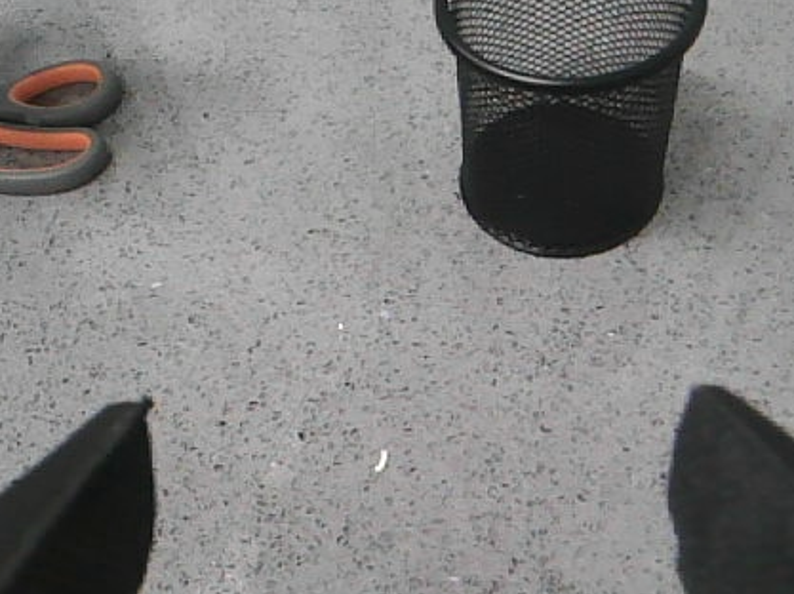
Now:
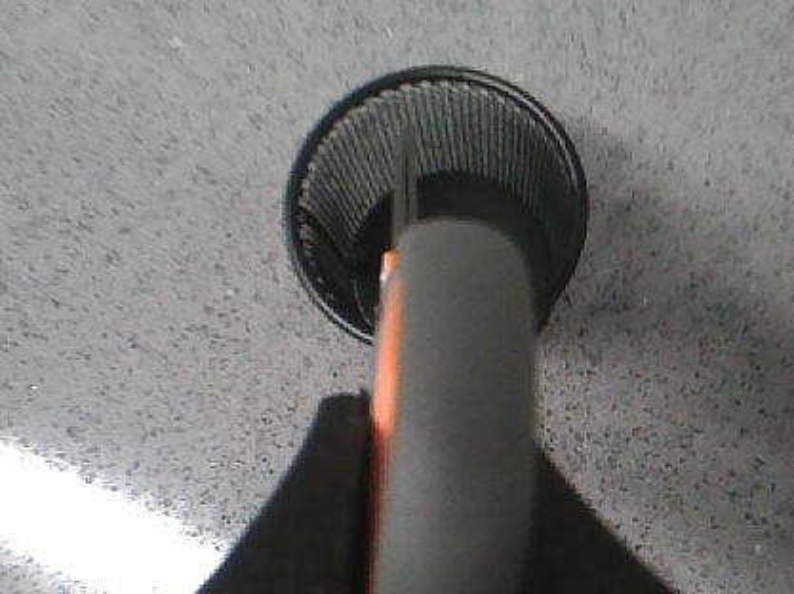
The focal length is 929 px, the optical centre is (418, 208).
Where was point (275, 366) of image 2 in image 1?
[398, 250]
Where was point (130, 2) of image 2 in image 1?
[265, 3]
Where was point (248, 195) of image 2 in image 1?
[369, 125]
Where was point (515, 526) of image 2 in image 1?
on the gripper
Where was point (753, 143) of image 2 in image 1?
out of view
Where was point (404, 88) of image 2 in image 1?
out of view
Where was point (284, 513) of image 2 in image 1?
on the gripper
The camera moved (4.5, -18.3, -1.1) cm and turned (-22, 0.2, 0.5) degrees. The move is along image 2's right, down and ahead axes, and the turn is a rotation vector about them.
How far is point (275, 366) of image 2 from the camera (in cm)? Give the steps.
Match in image 1: (398, 250)
Lens distortion: small
With the camera's turn undone = (398, 250) rotated by (22, -0.2, -0.5) degrees = (392, -119)
Parallax in y = -119 - 366 = -485 px
Pixels from centre = -119 - 208 = -327 px
Depth = (focal length · move down - pixels from centre · move ahead) / parallax = (929 · (-18.3) - (-327) · (-1.1)) / (-485) = (-17000.7 - 359.7) / (-485) = -17360.4 / (-485) = 35.8 cm
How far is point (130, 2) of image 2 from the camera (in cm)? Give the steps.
Match in image 1: (265, 3)
Lens distortion: small
With the camera's turn undone = (265, 3) rotated by (22, -0.2, -0.5) degrees = (229, -428)
Parallax in y = -428 - 2 = -430 px
Pixels from centre = -428 - 208 = -636 px
Depth = (focal length · move down - pixels from centre · move ahead) / parallax = (929 · (-18.3) - (-636) · (-1.1)) / (-430) = (-17000.7 - 699.6) / (-430) = -17700.3 / (-430) = 41.2 cm
